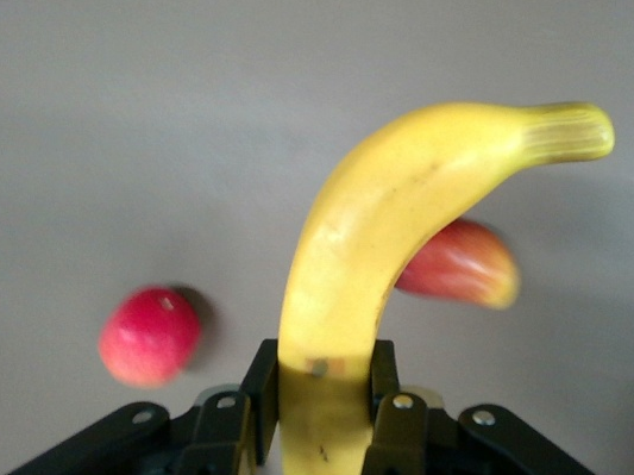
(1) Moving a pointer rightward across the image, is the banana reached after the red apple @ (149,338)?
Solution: yes
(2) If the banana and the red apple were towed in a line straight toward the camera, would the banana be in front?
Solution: yes
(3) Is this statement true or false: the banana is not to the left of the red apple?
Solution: true
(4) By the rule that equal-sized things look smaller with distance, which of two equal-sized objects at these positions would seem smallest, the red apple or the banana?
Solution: the red apple
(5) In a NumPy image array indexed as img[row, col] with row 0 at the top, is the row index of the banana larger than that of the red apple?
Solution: no
